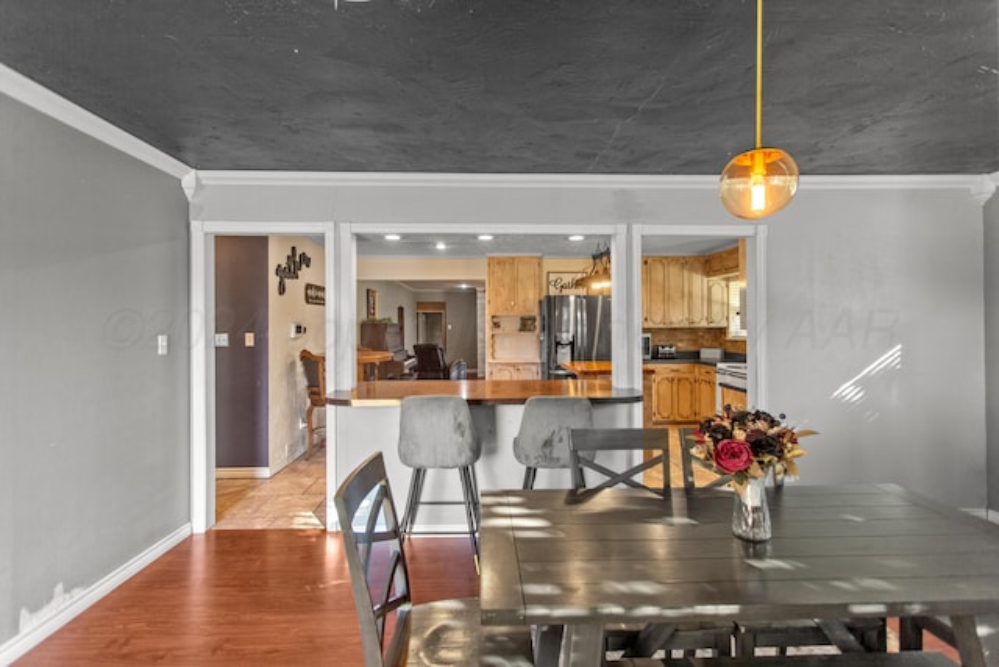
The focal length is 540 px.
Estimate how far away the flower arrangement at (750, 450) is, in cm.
151.9
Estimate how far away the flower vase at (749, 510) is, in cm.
157.1
